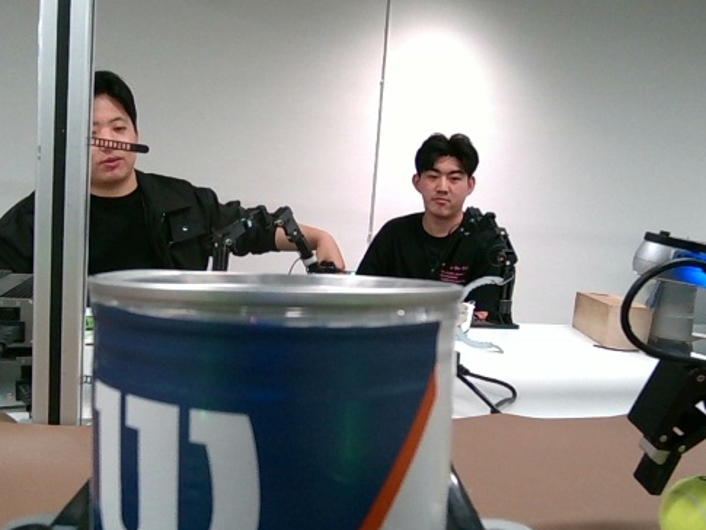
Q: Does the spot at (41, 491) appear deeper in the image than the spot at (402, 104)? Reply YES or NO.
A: NO
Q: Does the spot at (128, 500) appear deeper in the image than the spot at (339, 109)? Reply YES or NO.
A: NO
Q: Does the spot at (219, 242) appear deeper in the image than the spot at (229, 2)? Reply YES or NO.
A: NO
